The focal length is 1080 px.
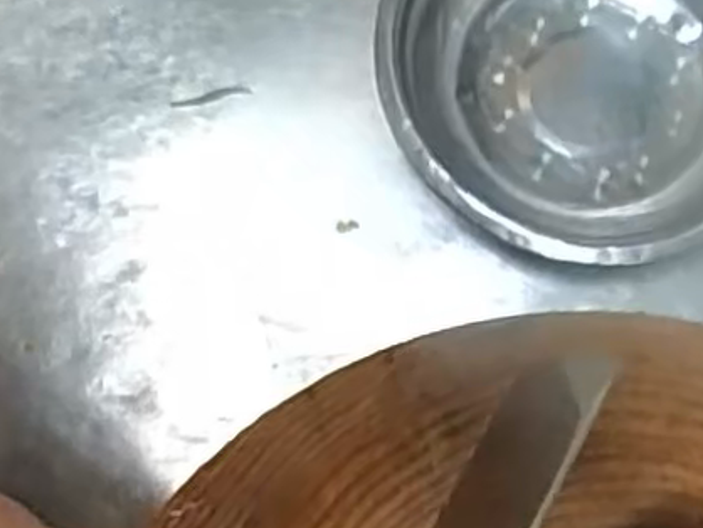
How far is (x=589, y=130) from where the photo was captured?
1.614ft

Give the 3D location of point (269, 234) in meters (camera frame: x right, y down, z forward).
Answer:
(-0.037, -0.014, 0.499)

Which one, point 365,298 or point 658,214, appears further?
point 365,298

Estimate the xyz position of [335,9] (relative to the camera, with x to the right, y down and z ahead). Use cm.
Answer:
(-0.7, -12.3, 51.7)

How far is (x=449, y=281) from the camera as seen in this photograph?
19.15 inches

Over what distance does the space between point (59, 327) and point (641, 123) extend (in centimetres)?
27.9

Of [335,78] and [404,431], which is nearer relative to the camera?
[404,431]

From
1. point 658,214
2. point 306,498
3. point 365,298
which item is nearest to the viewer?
point 306,498

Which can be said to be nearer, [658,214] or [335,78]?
[658,214]

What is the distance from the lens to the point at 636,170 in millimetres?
480

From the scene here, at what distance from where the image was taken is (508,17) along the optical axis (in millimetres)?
497

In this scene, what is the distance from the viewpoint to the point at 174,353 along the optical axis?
0.487 metres

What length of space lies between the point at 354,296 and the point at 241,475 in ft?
0.465

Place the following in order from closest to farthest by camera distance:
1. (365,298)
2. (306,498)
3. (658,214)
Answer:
(306,498) < (658,214) < (365,298)

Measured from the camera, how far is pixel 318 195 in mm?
499

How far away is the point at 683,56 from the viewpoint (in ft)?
1.625

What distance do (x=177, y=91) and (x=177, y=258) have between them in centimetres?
7.9

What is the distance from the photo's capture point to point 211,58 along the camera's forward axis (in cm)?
51.6

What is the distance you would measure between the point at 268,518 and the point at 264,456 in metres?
0.020

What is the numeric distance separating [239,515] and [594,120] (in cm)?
25.0

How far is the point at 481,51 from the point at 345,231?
105 millimetres

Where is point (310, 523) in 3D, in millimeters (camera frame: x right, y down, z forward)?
(-13, 85, 359)

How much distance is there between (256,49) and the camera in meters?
0.516
